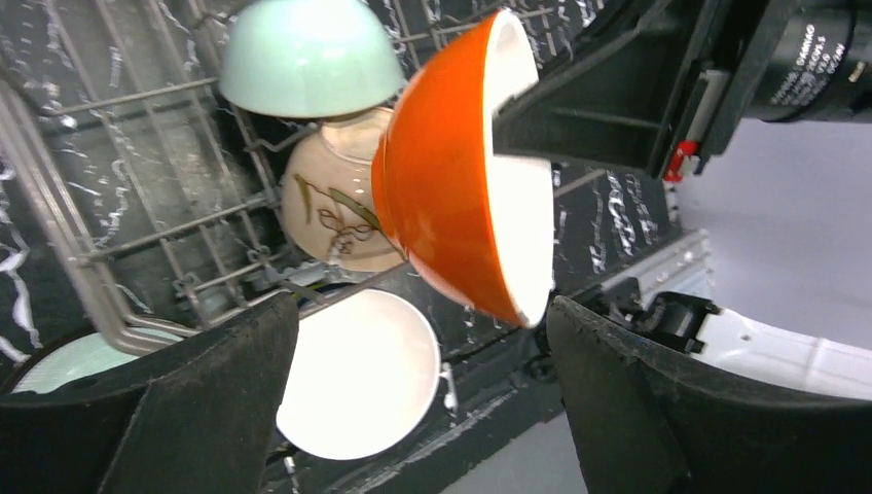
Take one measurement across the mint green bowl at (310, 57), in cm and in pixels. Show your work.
Real size ≈ 10.4 cm
Edges: (223, 58), (396, 58)
Size in pixels = 396 − 223 = 173 px
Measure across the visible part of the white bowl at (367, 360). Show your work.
Real size ≈ 11.8 cm
Edges: (341, 459), (385, 292)
Size in pixels = √((385 − 341)² + (459 − 292)²) = 173 px
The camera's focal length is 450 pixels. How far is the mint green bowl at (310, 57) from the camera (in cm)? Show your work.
Distance from the camera = focal length × real size ÷ size in pixels = 450 × 10.4 ÷ 173 = 27.1 cm
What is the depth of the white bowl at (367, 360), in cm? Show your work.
Distance from the camera = focal length × real size ÷ size in pixels = 450 × 11.8 ÷ 173 = 30.7 cm
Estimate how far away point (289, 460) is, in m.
0.38
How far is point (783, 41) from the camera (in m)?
0.17
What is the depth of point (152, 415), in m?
0.07
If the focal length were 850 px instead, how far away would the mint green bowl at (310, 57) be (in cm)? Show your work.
Distance from the camera = focal length × real size ÷ size in pixels = 850 × 10.4 ÷ 173 = 51.1 cm
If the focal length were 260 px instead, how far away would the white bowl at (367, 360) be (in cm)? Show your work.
Distance from the camera = focal length × real size ÷ size in pixels = 260 × 11.8 ÷ 173 = 17.7 cm
